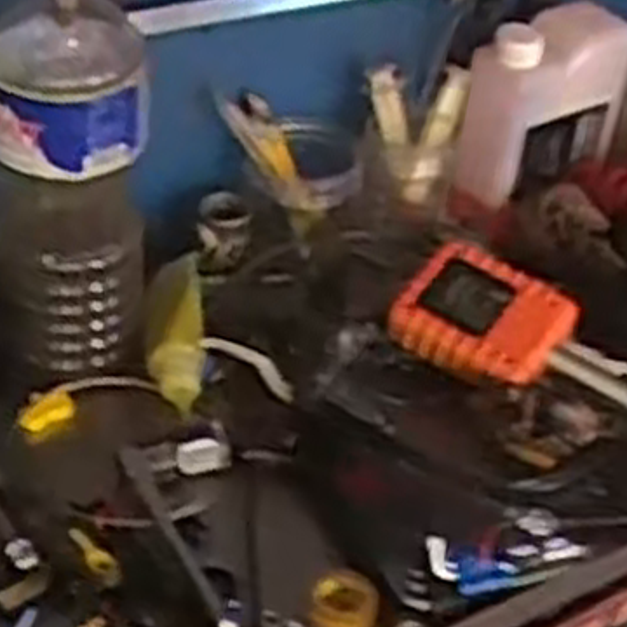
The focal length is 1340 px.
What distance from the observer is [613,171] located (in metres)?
1.12

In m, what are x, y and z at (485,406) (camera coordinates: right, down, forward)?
(0.116, 0.063, 0.936)

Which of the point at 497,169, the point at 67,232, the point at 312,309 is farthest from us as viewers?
the point at 497,169

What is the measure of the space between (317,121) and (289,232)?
91 millimetres

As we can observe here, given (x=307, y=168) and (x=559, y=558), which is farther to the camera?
(x=307, y=168)

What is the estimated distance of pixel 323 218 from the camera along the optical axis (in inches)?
41.24

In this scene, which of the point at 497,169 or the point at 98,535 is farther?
the point at 497,169

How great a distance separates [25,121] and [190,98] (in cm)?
21.8

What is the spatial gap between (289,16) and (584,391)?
335 millimetres

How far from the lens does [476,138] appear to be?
3.683ft

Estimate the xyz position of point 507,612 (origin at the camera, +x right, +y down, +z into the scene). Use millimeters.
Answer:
(116, 179, 826)

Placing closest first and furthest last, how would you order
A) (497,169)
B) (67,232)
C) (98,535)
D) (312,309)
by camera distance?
(98,535) < (67,232) < (312,309) < (497,169)

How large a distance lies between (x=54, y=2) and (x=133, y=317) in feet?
0.83

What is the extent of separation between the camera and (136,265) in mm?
920

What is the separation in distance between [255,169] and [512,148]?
0.25 meters

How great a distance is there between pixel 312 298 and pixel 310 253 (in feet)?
0.12

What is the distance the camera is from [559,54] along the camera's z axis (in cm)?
106.7

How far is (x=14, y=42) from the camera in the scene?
2.707 ft

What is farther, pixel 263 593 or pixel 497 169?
pixel 497 169

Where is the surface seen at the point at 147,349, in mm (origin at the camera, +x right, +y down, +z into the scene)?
(-123, 26, 984)

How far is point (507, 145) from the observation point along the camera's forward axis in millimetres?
1143

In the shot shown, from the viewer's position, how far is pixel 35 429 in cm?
91.6

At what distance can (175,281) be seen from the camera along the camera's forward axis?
0.99m
